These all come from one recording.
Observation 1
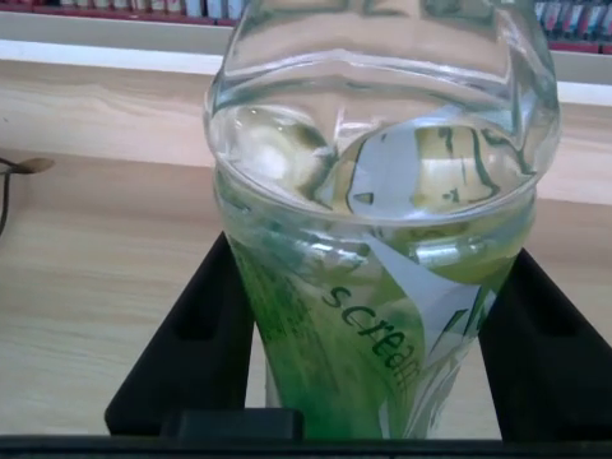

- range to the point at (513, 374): 84 mm
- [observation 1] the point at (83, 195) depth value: 526 mm
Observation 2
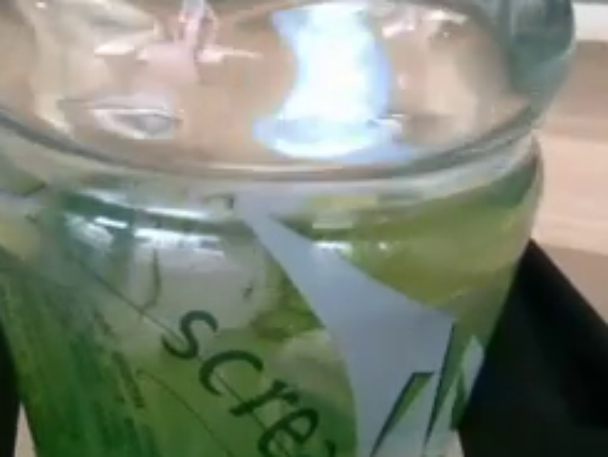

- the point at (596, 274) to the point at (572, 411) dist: 467 mm
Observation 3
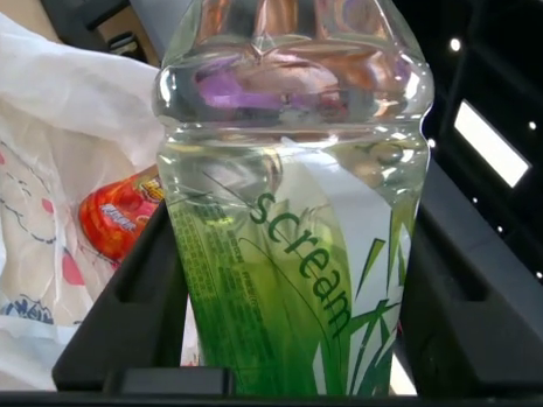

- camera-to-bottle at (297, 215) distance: 76 mm
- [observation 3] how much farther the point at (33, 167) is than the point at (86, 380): 231 mm
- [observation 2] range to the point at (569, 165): 540 mm
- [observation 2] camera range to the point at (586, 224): 555 mm
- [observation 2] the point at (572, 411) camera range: 96 mm
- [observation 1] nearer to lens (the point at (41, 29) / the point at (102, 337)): The point at (102, 337)
